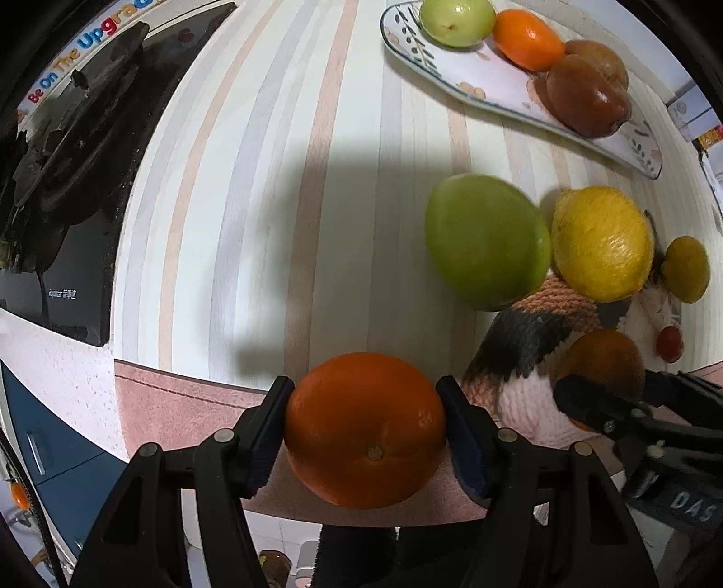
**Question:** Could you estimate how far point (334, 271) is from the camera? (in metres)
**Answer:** 0.132m

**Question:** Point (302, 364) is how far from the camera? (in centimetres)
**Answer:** 13.0cm

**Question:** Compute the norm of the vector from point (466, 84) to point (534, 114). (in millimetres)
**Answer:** 51mm

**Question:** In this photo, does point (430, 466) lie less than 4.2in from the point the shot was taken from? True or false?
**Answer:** True

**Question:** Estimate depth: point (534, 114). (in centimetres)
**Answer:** 12.7cm

